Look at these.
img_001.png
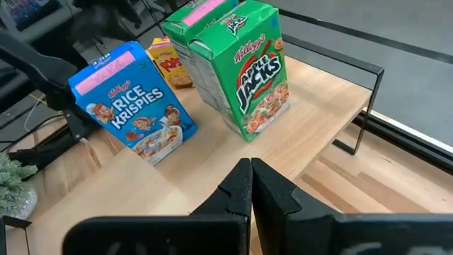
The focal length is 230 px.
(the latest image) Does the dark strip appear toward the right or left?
Right.
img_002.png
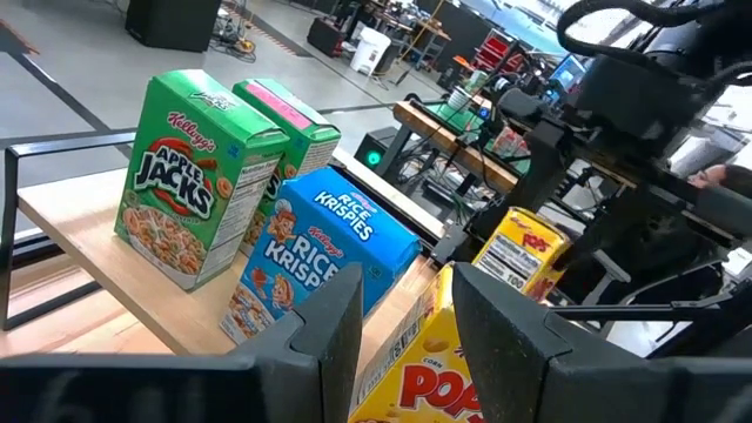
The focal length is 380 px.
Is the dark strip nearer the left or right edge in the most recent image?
Left.
